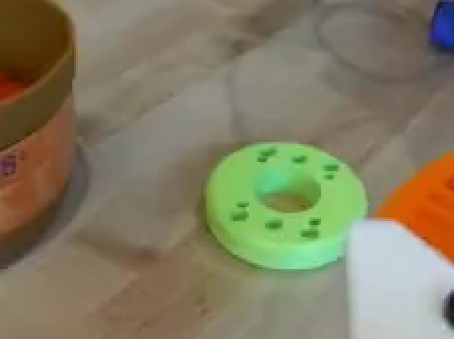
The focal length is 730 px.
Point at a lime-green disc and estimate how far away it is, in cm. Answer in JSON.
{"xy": [284, 191], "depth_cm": 41.8}
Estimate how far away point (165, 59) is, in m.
0.54
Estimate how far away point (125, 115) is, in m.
0.48
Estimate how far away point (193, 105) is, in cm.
49.3
